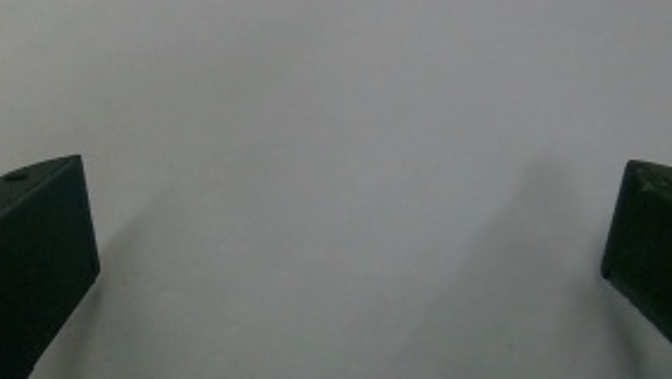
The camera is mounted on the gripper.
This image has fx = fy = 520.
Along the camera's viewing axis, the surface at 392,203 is 0.11 metres out.
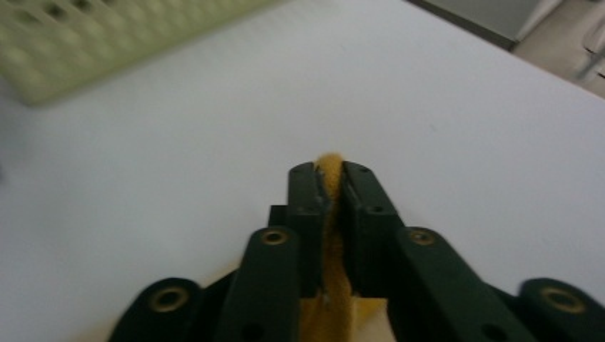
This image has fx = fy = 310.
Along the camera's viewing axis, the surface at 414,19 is 0.30 metres out.
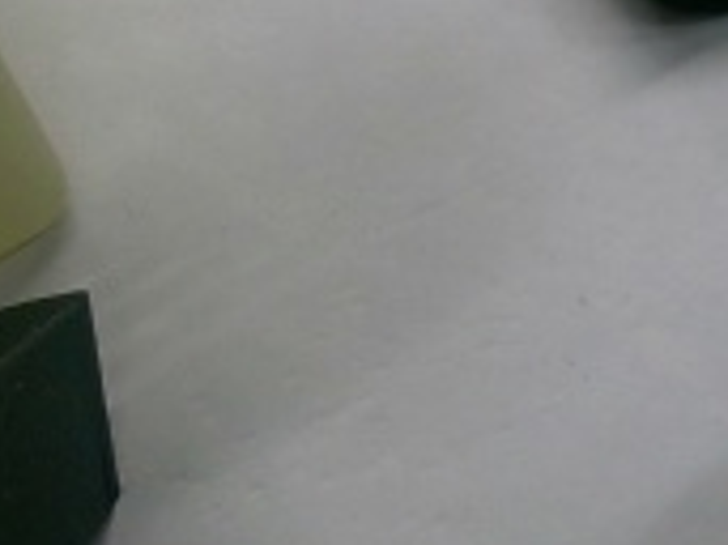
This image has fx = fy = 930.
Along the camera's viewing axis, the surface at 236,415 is 0.10 metres out.
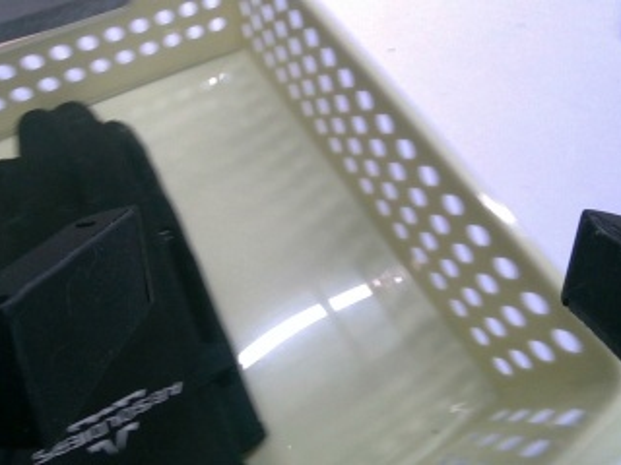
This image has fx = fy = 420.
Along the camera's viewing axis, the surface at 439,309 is 0.20 metres out.
